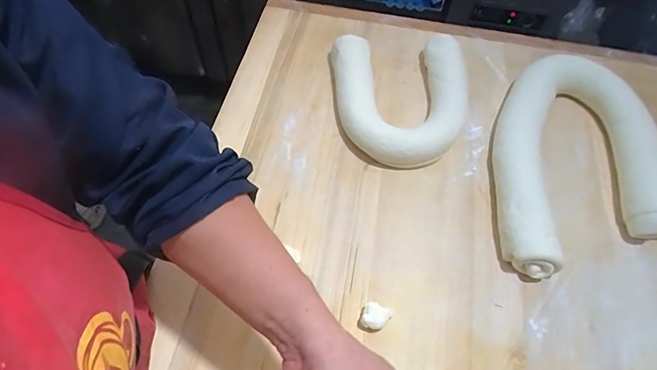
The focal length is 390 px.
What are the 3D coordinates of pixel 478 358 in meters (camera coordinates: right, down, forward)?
(0.170, 0.196, 0.446)

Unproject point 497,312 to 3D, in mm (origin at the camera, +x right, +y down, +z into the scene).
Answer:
(202, 152, 473)

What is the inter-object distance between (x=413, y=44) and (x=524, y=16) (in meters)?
0.569

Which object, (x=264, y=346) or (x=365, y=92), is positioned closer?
(x=264, y=346)

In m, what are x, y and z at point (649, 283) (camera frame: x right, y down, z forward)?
(0.402, 0.123, 0.494)

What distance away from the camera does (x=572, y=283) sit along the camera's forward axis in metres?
0.492

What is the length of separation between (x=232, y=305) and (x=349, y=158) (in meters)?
0.318

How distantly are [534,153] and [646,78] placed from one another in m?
0.316

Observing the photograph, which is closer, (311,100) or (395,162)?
(395,162)

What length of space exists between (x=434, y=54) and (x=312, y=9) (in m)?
0.263

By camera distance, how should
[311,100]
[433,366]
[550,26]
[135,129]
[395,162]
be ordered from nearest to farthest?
[135,129] < [433,366] < [395,162] < [311,100] < [550,26]

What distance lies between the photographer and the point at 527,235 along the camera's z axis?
474mm

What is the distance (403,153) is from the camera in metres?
0.552

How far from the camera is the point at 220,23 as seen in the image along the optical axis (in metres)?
1.356

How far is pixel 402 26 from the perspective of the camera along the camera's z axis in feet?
2.485

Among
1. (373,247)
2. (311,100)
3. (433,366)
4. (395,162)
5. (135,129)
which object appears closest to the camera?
(135,129)

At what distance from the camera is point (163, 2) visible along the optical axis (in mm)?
1342

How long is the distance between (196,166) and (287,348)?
15.4cm

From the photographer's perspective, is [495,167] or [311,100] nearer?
[495,167]

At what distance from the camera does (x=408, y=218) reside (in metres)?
0.536

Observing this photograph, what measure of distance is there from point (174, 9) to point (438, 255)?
1267 mm

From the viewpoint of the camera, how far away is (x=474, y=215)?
53.6 centimetres

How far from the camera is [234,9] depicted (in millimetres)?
1323
